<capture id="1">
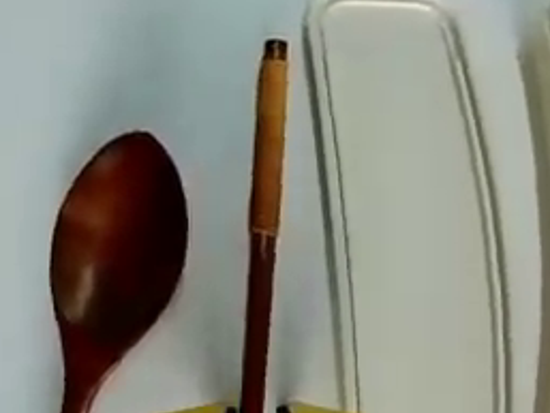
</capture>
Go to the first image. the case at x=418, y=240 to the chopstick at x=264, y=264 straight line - 0.048 m.
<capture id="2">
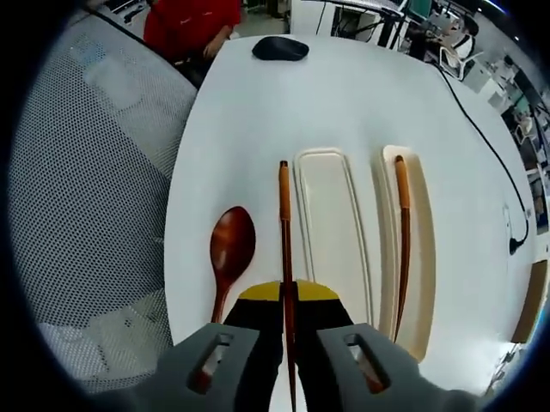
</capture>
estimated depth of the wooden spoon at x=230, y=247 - 0.143 m.
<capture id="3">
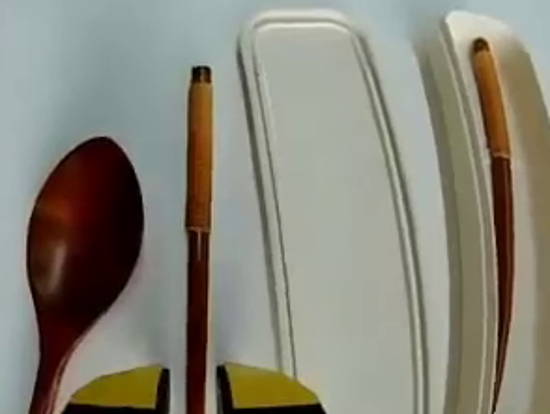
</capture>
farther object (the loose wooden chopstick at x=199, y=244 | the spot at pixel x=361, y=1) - The spot at pixel x=361, y=1.
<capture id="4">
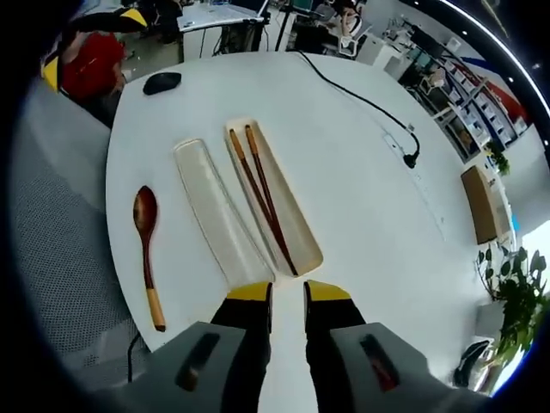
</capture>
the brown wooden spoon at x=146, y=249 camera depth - 0.170 m.
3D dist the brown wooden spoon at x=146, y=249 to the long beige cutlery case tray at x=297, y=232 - 0.195 m.
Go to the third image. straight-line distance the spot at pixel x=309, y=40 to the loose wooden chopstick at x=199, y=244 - 0.097 m.
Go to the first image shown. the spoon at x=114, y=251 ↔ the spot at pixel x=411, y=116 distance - 0.101 m.
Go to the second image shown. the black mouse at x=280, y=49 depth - 0.229 m.
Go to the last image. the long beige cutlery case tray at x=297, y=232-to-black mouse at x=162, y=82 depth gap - 0.046 m.
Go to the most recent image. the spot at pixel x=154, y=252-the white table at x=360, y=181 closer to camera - The spot at pixel x=154, y=252.
